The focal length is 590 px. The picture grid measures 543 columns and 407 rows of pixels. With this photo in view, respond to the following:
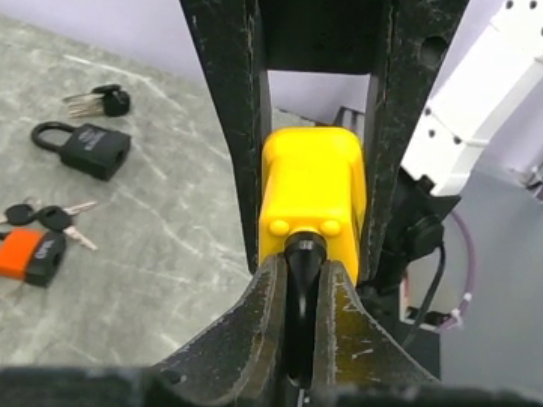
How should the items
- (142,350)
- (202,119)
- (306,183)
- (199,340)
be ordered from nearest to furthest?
(199,340)
(306,183)
(142,350)
(202,119)

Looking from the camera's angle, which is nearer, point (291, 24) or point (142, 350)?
point (291, 24)

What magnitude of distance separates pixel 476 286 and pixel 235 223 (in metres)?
0.268

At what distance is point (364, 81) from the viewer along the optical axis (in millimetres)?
782

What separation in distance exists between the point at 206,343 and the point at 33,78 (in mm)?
655

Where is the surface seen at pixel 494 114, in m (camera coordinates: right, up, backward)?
(0.170, 0.068, -0.435)

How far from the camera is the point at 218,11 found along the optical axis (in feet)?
0.496

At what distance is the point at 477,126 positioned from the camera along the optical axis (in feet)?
1.437

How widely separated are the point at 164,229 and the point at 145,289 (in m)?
0.073

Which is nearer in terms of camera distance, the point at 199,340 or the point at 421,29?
the point at 199,340

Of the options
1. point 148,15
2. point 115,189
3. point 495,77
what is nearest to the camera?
point 495,77

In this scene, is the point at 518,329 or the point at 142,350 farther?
the point at 518,329

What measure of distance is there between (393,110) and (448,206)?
347 mm

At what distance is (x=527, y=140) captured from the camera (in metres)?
0.784

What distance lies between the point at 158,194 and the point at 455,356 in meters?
0.329

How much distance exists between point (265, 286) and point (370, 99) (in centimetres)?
8.9

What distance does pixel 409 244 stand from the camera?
494mm

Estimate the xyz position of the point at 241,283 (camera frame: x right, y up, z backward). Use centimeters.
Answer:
(-2.7, -7.3, -54.7)

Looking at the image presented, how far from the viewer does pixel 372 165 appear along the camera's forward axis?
0.174m

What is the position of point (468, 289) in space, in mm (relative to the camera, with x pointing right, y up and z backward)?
(209, -91, -609)

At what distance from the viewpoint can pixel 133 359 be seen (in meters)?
0.466

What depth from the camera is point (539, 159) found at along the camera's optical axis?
78.8cm

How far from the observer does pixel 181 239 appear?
565mm
